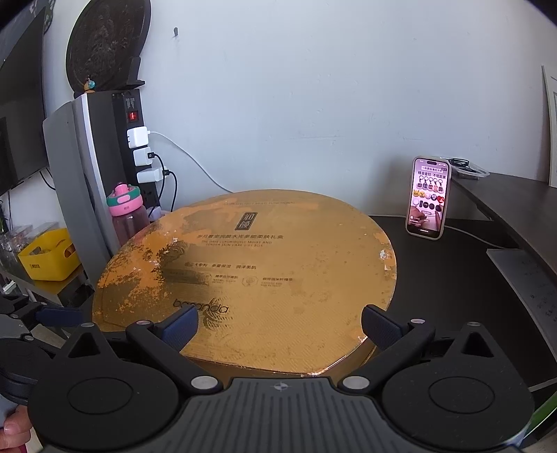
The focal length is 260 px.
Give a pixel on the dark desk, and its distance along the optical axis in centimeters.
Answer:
(453, 279), 35.5 centimeters

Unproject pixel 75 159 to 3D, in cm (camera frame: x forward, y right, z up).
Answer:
(44.3, -48.8, 20.2)

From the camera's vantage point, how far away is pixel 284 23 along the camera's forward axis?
417 millimetres

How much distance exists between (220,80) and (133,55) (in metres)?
0.26

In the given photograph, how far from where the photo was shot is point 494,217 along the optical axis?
0.27 meters

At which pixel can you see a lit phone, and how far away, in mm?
(430, 199), 449 mm

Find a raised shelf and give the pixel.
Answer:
(515,199)

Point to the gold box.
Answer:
(251,272)

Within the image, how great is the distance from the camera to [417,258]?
41.7 centimetres

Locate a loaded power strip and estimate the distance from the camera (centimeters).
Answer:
[136,139], 50.5 centimeters

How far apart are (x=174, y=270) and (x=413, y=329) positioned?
9.98 inches

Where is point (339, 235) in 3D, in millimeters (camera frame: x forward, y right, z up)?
(299, 67, 12)

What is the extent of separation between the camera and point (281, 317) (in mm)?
205

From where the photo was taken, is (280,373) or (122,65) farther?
(122,65)

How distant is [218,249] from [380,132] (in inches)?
17.10

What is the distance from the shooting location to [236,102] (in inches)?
21.02

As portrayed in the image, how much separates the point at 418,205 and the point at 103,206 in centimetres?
70.3

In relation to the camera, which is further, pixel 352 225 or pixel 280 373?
pixel 352 225

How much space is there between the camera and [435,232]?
45.7cm

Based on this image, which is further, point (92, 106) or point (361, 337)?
point (92, 106)

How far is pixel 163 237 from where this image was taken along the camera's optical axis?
340 mm

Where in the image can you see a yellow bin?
(49,254)

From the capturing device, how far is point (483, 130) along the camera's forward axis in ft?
1.39
